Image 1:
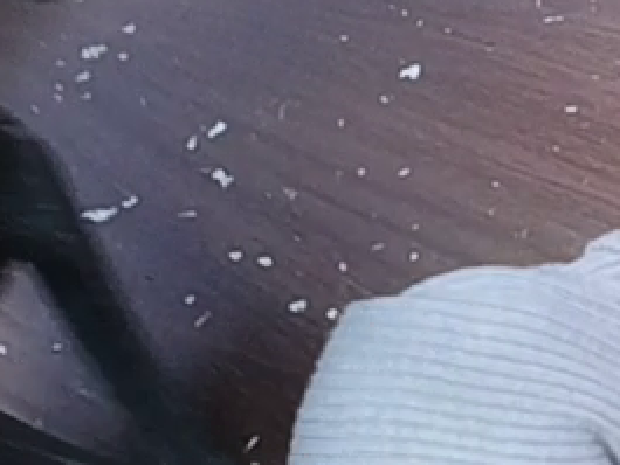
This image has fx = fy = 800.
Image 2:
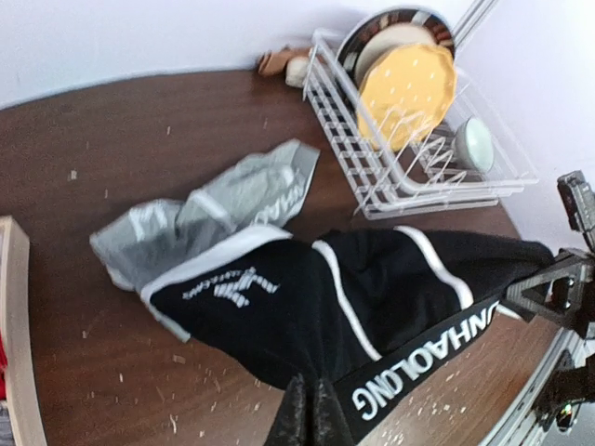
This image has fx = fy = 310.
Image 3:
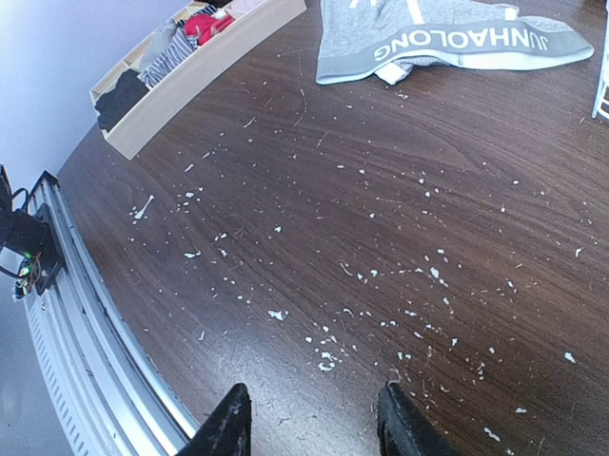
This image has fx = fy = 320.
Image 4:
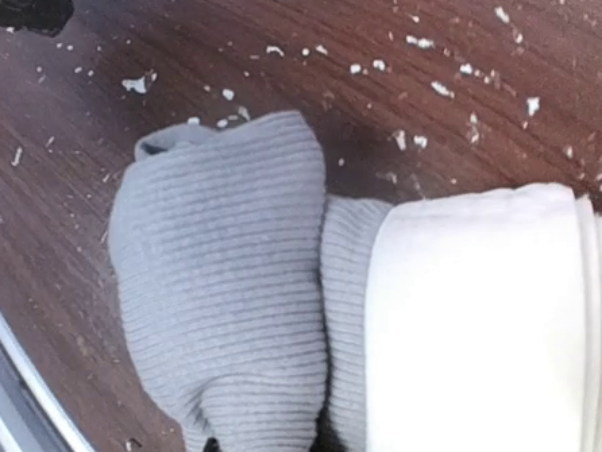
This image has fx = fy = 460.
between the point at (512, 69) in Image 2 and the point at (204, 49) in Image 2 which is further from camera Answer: point at (512, 69) in Image 2
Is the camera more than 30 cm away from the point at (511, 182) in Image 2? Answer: yep
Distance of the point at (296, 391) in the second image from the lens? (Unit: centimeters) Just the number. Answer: 8.2
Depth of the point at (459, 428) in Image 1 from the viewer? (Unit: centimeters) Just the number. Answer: 8.5
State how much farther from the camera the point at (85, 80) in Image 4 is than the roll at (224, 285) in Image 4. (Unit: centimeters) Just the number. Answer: 7.3
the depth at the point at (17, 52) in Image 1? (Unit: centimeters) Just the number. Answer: 26.5
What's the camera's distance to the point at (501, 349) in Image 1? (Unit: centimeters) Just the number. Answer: 8.8
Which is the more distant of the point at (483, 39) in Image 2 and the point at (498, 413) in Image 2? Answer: point at (483, 39) in Image 2
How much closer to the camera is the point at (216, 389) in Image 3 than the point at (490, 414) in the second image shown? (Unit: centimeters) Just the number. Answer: 14.4
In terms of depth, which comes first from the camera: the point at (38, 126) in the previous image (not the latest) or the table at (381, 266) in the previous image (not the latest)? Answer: table at (381, 266) in the previous image (not the latest)
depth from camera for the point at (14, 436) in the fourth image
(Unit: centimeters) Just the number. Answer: 14.1
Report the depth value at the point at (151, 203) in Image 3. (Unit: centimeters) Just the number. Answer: 32.2
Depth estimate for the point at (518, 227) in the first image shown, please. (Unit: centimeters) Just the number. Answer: 14.5
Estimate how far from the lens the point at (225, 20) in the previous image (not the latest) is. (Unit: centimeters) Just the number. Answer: 36.2
